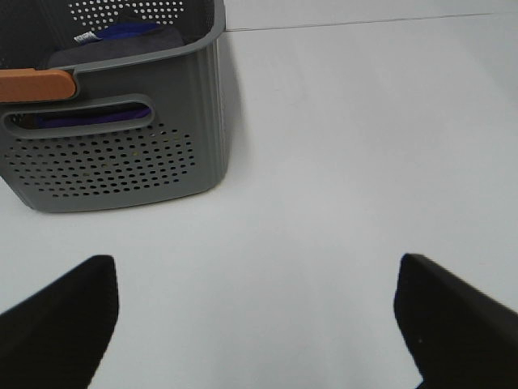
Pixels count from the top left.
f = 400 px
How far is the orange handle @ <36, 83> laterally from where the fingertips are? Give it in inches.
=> 6.0 left
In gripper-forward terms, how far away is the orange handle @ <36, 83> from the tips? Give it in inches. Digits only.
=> 7.4
